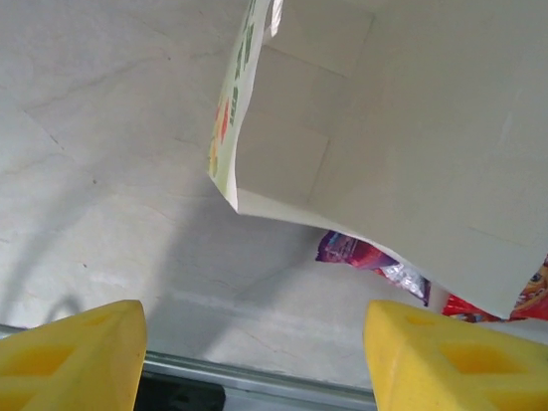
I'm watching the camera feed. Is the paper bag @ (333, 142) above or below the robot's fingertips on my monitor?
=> above
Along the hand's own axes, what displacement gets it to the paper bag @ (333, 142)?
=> 8.2 cm to the right, 7.2 cm down, 29.9 cm forward
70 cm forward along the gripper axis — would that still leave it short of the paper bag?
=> nope
